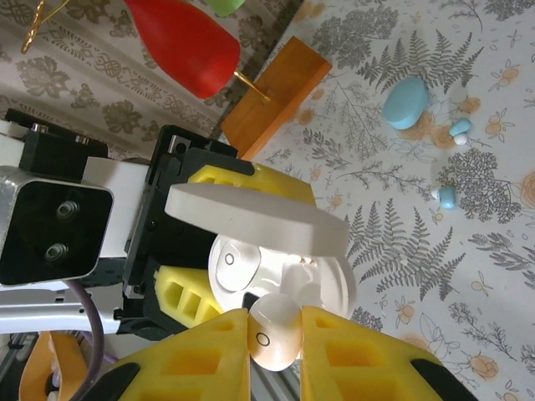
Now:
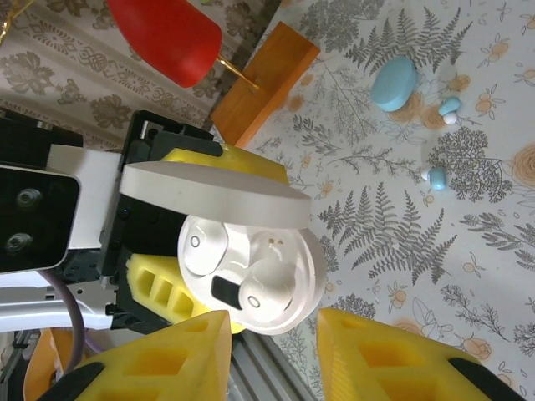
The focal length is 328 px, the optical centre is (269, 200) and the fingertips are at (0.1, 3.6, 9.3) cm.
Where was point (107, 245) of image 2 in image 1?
[134, 255]
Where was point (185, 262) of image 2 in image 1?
[217, 278]
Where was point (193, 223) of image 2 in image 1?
[227, 241]
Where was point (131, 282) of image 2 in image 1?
[159, 293]
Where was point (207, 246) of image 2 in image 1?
[241, 263]
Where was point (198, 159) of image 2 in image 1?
[229, 178]
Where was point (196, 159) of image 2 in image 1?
[228, 177]
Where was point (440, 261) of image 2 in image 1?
[449, 279]
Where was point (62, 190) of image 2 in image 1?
[97, 203]
